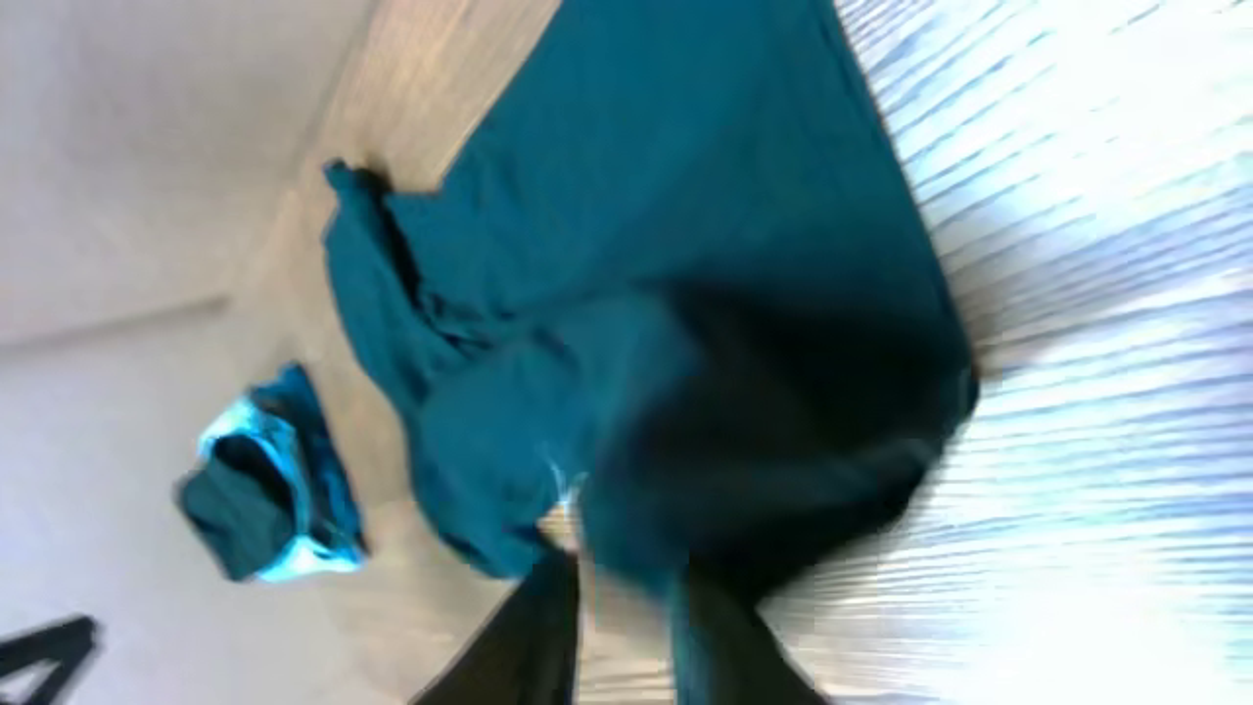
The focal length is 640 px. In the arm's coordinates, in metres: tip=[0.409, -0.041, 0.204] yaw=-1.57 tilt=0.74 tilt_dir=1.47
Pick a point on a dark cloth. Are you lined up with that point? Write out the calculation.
Dark cloth: pixel (545, 302)
Spot straight below the gripper: (994, 297)
Gap right in the picture: about -0.265 m
Gap up in the picture: about -0.056 m
Picture right, in the arm's axes = (cos(yaw), sin(yaw)) = (cos(-1.57), sin(-1.57)) = (0.001, -1.000)
Picture up, in the arm's axes = (-sin(yaw), cos(yaw)) = (1.000, 0.001)
Move = gap right * picture right + gap up * picture up = -0.265 * (0.001, -1.000) + (-0.056) * (1.000, 0.001) = (-0.056, 0.265) m
Goal = tip + move = (0.409, -0.041) + (-0.056, 0.265) = (0.353, 0.224) m
Length of the move = sqrt((-0.056)^2 + 0.265^2) = 0.271 m
Lined up (within 0.02 m)? 0.271 >= 0.02, so no
